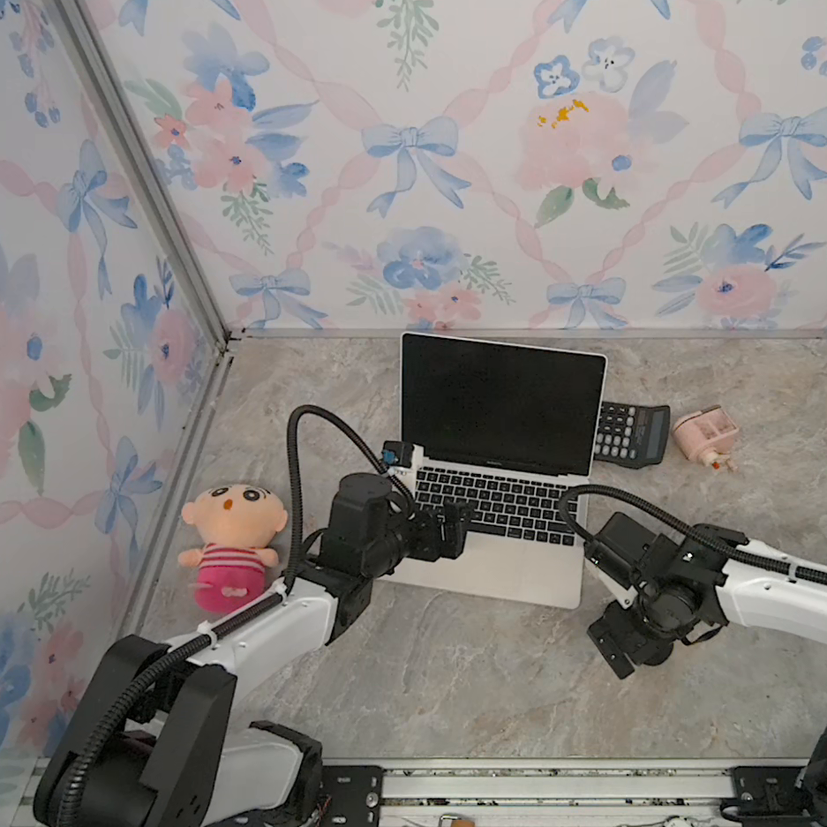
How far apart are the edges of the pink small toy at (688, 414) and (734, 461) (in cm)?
11.0
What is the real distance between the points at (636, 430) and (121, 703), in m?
0.808
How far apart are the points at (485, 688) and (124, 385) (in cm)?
67.4
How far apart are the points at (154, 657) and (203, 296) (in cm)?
84.8
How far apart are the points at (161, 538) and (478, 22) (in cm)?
86.0
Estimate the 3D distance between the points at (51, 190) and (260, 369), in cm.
43.8
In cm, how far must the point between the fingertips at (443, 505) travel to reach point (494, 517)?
11.1
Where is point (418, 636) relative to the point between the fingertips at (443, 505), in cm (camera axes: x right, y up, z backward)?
-3.2, -17.3, 1.6
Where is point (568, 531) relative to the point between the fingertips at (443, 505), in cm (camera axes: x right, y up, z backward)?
17.7, -4.9, -6.6
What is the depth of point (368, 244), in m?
1.117
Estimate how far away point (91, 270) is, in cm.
88.7
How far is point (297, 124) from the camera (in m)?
0.955
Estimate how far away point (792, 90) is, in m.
0.923
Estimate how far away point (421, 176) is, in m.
1.022
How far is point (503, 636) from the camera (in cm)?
87.9
